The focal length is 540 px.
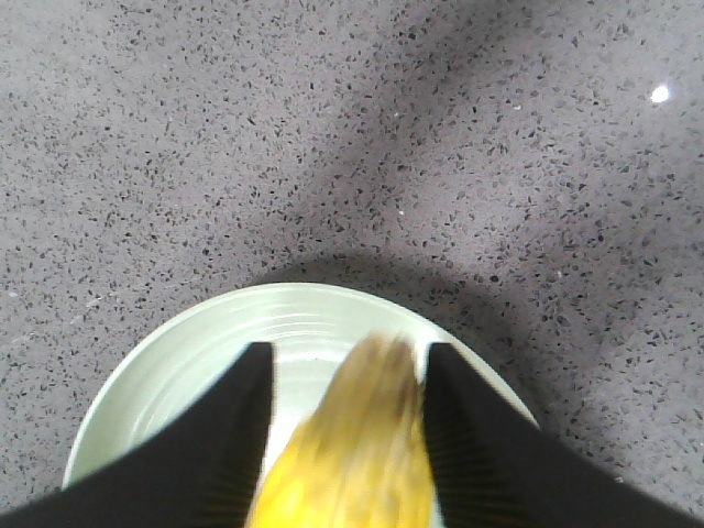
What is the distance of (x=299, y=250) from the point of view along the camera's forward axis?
0.722ft

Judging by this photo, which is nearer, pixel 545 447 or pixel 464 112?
pixel 545 447

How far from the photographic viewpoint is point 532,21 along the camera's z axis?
20.9 cm

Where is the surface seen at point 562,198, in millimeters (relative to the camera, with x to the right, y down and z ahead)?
(75, -18, 202)

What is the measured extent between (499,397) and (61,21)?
0.263 metres

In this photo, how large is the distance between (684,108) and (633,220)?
1.73 inches

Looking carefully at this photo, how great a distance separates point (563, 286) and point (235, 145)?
0.142 m

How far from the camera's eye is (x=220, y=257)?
22.8cm

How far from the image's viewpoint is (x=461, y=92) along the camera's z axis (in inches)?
8.37

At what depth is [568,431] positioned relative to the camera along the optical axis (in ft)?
0.633

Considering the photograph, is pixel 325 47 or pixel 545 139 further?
pixel 325 47

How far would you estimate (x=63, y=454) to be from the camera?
9.43 inches

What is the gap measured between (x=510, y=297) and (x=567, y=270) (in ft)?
0.072

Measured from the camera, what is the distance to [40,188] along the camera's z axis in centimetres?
25.1

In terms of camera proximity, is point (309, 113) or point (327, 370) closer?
point (327, 370)

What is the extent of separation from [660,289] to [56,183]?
25.3 centimetres

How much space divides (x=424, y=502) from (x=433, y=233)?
10.7cm

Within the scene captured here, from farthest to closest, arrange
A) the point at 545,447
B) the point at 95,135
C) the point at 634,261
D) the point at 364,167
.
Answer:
the point at 95,135 > the point at 364,167 > the point at 634,261 > the point at 545,447

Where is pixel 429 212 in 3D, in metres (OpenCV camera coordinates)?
(0.028, -0.013, 0.210)

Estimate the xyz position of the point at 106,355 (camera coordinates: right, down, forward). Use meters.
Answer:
(-0.109, 0.047, 0.238)

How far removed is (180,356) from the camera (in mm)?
208

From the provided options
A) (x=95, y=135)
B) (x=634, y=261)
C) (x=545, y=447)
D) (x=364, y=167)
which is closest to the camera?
(x=545, y=447)

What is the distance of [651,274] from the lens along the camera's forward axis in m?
0.194
